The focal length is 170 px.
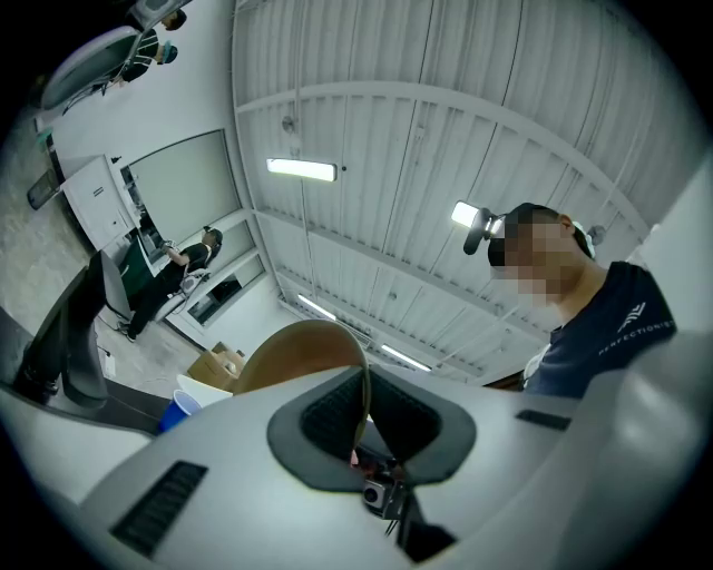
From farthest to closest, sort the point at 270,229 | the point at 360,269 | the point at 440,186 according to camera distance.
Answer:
1. the point at 270,229
2. the point at 360,269
3. the point at 440,186

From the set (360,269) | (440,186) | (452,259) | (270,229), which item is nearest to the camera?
(440,186)

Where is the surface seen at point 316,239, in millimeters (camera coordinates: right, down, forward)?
(-767, -803, 3008)

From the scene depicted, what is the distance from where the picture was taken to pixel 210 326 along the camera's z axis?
3.192 meters

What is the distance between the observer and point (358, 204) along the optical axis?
2136 mm

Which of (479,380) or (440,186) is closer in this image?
(440,186)

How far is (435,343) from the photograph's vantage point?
3233 millimetres

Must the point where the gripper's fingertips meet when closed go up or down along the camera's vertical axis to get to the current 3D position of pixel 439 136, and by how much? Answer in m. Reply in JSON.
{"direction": "up", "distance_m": 1.428}

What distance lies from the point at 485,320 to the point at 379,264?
188.3 cm

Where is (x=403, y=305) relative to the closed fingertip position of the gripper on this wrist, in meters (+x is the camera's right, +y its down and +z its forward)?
(0.820, 0.357, 2.885)

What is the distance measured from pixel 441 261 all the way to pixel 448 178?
1.013m

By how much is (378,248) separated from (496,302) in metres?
1.875

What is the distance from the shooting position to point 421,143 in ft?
4.259

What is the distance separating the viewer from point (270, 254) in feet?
13.116

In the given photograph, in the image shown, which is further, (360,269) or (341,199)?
(360,269)

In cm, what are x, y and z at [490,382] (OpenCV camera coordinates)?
(292.8, 220.5, 283.3)

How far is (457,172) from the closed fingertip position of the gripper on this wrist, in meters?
1.918

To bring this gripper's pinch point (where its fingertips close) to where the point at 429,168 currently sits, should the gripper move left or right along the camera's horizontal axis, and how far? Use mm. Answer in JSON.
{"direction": "right", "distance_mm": 709}

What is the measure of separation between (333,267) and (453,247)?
2210mm

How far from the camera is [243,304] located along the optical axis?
12.980 ft

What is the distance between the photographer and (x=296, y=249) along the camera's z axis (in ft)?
11.686

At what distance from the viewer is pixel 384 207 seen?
1.978 meters

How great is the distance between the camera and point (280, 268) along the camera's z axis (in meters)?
4.432

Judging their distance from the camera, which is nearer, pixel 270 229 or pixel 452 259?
pixel 452 259

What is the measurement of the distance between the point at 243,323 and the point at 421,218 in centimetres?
503.4

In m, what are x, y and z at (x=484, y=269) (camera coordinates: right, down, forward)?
(1.556, -0.165, 1.803)

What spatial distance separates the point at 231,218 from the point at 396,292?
3.532 meters
